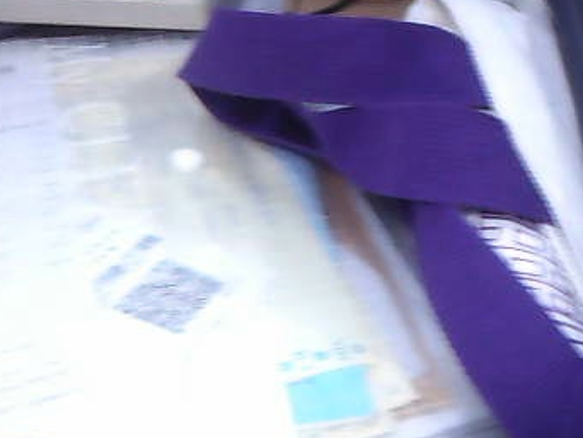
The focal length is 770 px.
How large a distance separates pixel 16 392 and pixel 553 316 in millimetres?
165

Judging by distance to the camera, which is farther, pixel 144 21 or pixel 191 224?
pixel 144 21

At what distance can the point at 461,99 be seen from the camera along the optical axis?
0.283 m

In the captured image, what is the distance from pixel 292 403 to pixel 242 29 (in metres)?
0.141

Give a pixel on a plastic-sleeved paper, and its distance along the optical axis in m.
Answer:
[60,292], 0.284 m

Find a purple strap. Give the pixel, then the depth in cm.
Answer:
[486, 259], 23.6 cm

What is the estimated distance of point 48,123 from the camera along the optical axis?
0.375m

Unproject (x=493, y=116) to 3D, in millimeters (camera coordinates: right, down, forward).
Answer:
(69, -35, 258)

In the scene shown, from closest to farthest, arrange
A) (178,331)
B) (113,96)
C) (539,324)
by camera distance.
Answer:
(539,324), (178,331), (113,96)

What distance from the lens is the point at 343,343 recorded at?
0.866 feet

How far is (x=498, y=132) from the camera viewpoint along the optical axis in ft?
0.834

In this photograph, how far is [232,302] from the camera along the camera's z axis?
0.915 feet

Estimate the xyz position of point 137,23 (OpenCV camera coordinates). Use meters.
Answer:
(-0.084, -0.108, 0.443)

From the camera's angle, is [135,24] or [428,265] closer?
[428,265]

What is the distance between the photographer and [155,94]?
1.305 ft

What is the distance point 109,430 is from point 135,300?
0.173 feet

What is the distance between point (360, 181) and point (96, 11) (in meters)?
0.229

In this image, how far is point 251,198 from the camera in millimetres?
327

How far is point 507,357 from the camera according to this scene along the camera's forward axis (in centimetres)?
22.4
